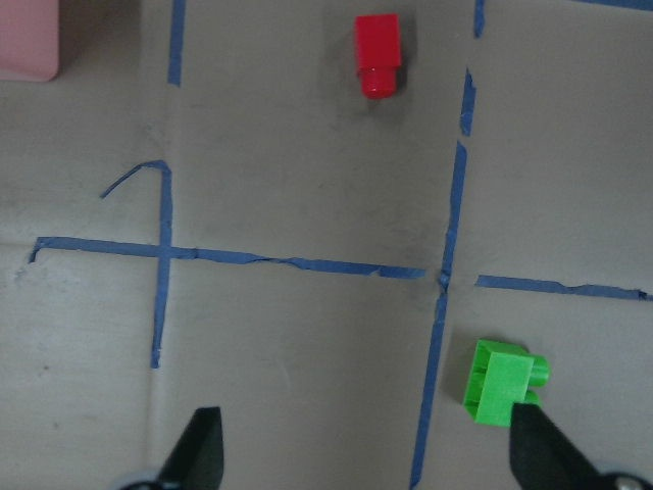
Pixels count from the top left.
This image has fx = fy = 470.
Q1. Does moving the green brick @ <501, 384> rightward, as the camera sees it, eat into the gap between it and the red brick @ <378, 51>?
A1. no

Q2. If a banner gradually covered the image from the top down, which of the green brick @ <501, 384> or the red brick @ <378, 51> would be hidden first?
A2. the red brick

Q3. If a tool must reach the red brick @ <378, 51> from the side facing the green brick @ <501, 384>, is that left or right, from the camera's view?
A3. right

